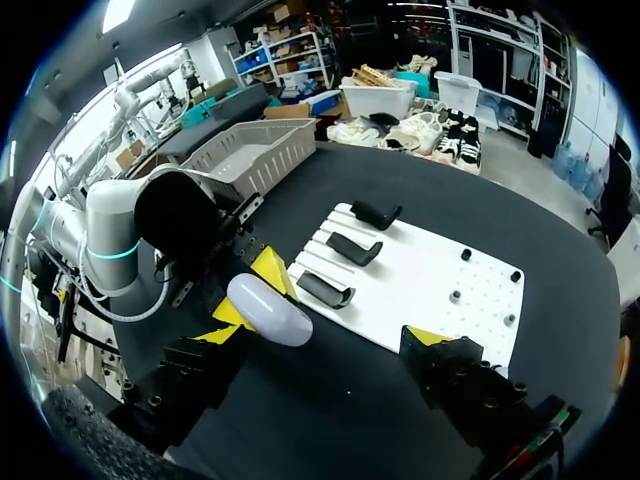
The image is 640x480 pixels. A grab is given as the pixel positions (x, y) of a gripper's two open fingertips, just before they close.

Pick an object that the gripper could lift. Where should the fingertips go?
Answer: [[346, 269], [362, 242]]

